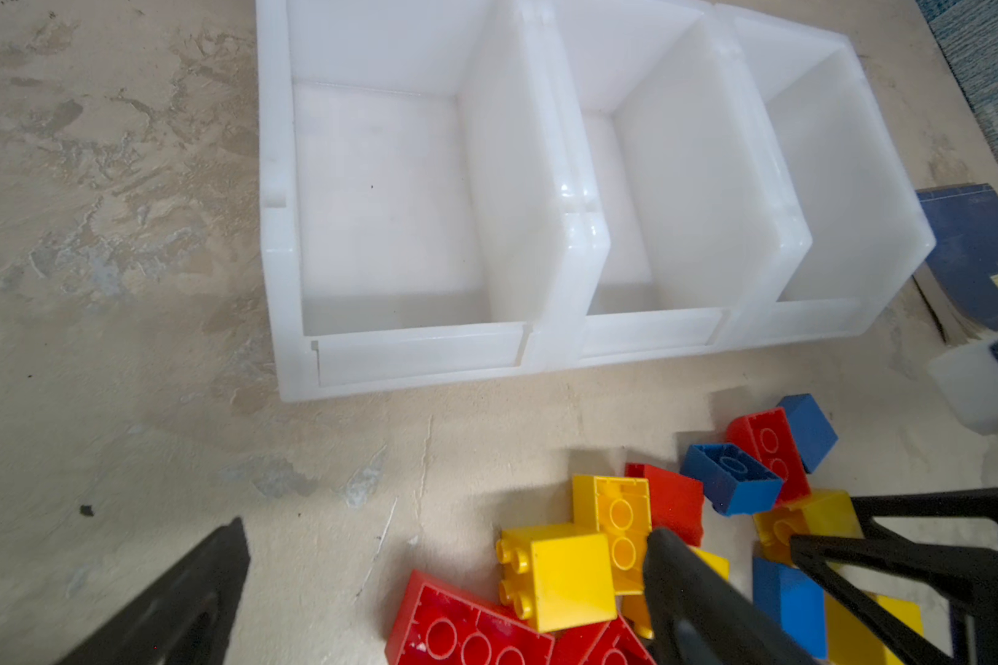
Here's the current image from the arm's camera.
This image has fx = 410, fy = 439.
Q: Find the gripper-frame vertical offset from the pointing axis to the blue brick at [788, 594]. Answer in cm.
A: The up/down move of the end effector in its own frame that lines it up with the blue brick at [788, 594] is 14 centimetres down.
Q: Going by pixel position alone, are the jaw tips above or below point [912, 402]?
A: In the image, the jaw tips are below point [912, 402].
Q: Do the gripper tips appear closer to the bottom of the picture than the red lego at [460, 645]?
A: No.
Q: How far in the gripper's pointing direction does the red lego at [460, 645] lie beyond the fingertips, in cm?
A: That'd be 3 centimetres.
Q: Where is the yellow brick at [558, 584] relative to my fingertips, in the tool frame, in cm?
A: Move 5 centimetres to the right, 9 centimetres down and 5 centimetres forward.
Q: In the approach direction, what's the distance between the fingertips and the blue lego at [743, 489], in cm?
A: 9 centimetres more.
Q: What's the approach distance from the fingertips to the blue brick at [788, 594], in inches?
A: 3 inches in the pointing direction.
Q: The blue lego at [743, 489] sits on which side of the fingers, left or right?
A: The answer is right.
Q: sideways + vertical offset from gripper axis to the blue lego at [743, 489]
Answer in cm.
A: The alignment correction needed for the blue lego at [743, 489] in gripper coordinates is 16 centimetres to the right and 8 centimetres down.
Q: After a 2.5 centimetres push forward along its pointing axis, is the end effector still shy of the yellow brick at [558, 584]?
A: yes
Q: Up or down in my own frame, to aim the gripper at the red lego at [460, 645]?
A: In gripper coordinates, the vertical direction toward the red lego at [460, 645] is down.
